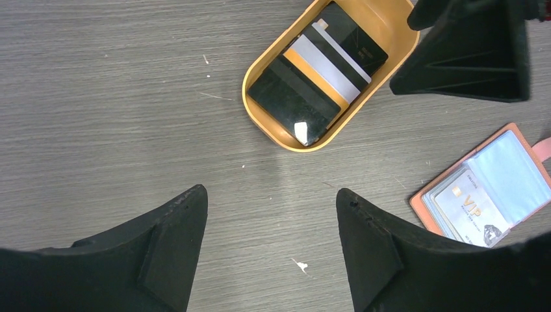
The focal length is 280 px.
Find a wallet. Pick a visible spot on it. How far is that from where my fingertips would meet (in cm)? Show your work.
Where the fingertips would meet: pixel (270, 191), depth ≈ 14.9 cm
Wallet: pixel (485, 195), depth ≈ 31.3 cm
Ahead = object depth - fingertip depth = 31.3 - 14.9 = 16.4 cm
Right of the fingertips ≈ 23.9 cm
Down from the fingertips ≈ 2.4 cm
Straight-line distance = sqrt(ahead^2 + right^2 + down^2) = sqrt(16.4^2 + 23.9^2 + 2.4^2) = 29.1 cm
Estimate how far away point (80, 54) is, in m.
0.283
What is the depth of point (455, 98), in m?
0.321
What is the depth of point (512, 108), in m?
0.328
